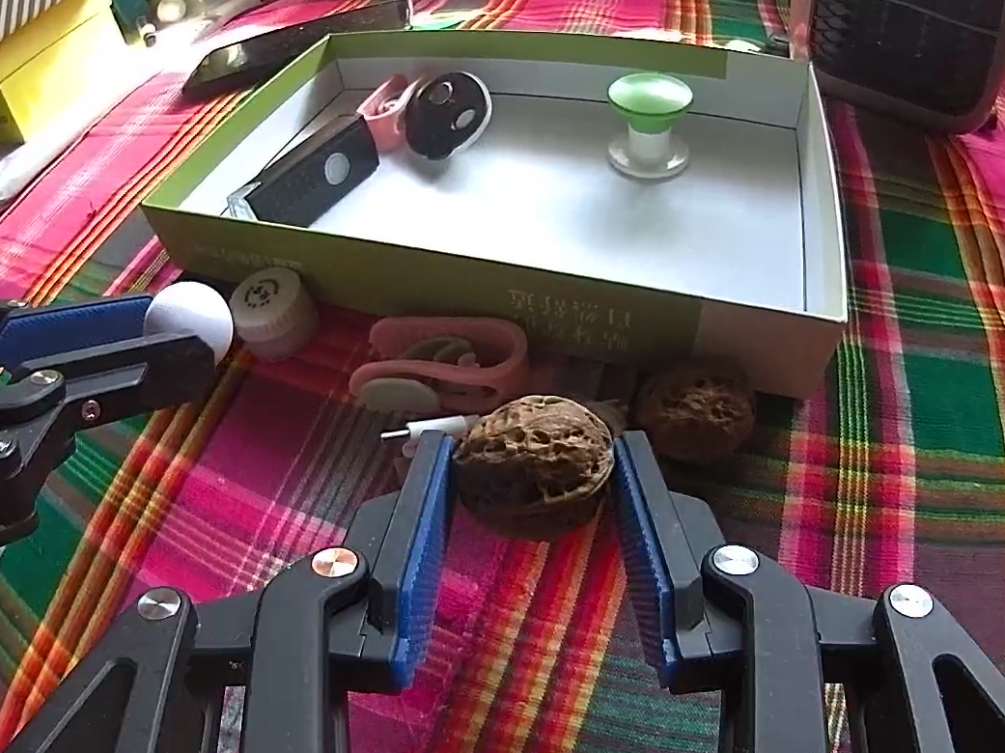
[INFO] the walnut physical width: 2.9 cm
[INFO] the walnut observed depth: 10.3 cm
